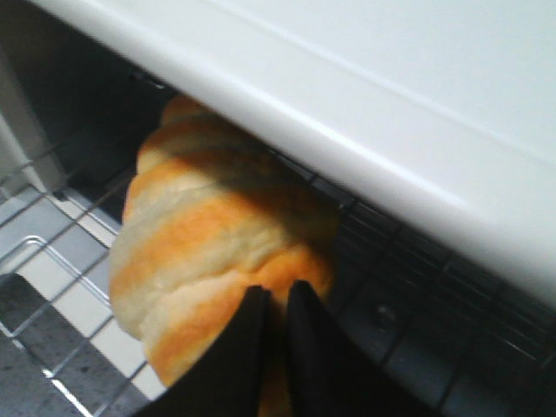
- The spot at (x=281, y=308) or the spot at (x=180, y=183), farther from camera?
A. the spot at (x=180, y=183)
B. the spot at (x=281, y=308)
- A.
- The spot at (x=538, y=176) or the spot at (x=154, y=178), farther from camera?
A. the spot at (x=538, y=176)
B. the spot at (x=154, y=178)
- B.
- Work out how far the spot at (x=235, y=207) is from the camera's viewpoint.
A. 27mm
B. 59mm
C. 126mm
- C.
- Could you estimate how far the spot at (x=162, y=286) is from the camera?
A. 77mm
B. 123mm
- B.
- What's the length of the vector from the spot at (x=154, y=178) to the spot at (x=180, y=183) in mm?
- 10mm
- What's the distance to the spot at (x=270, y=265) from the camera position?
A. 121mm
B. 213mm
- A.
